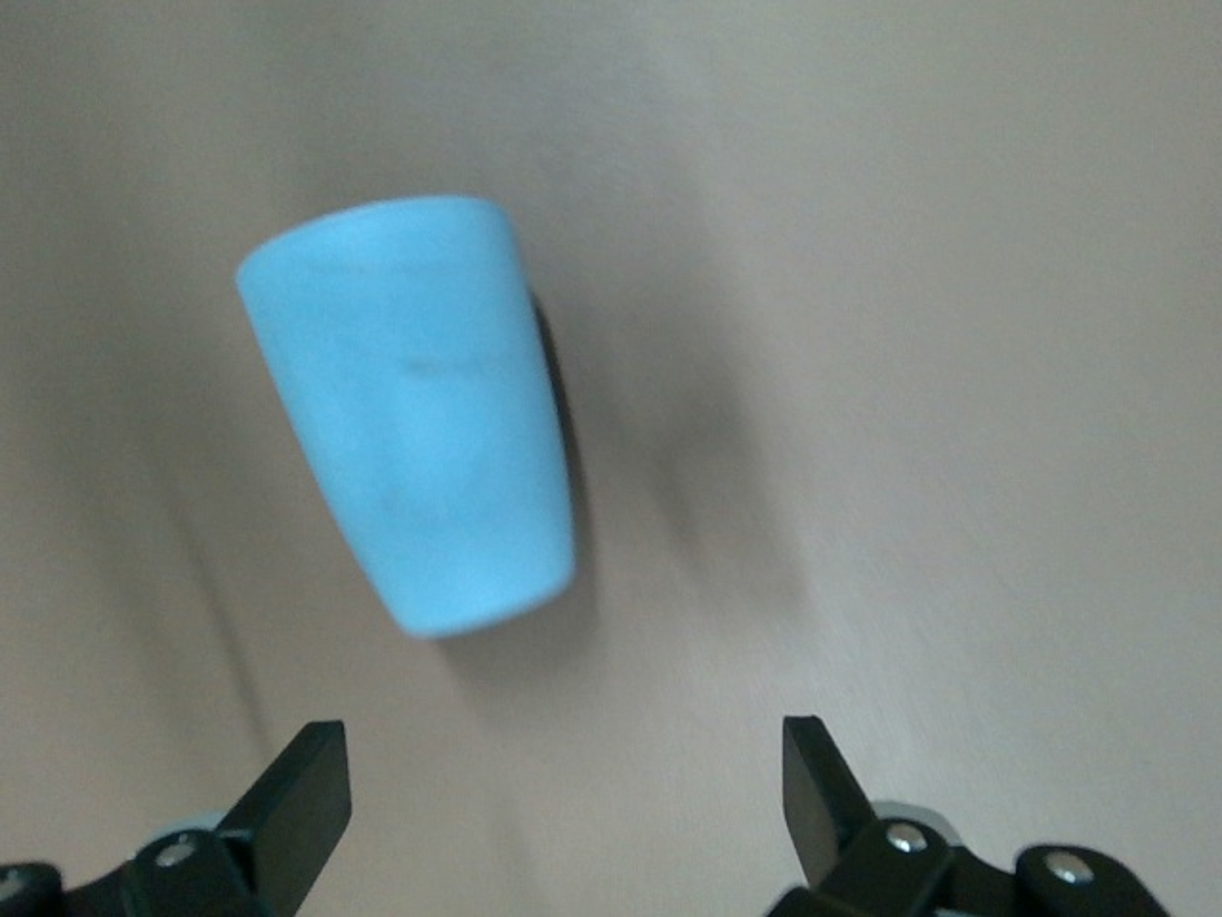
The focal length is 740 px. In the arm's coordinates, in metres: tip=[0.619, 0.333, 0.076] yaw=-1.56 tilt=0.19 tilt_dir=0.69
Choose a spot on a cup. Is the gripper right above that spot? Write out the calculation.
Cup: at (422, 411)
Spot straight below the gripper: (606, 656)
Gap right in the picture ≈ -0.036 m
Gap up in the picture ≈ 0.073 m
Picture right, in the arm's axes = (cos(yaw), sin(yaw)) = (cos(-1.56), sin(-1.56)) = (0.011, -1.000)
Picture up, in the arm's axes = (-sin(yaw), cos(yaw)) = (1.000, 0.011)
Move = gap right * picture right + gap up * picture up = -0.036 * (0.011, -1.000) + 0.073 * (1.000, 0.011) = (0.073, 0.037) m
Goal = tip + move = (0.619, 0.333) + (0.073, 0.037) = (0.692, 0.370) m
Distance to move = sqrt(0.073^2 + 0.037^2) = 0.082 m
Lined up (within 0.02 m)? 0.082 >= 0.02, so no
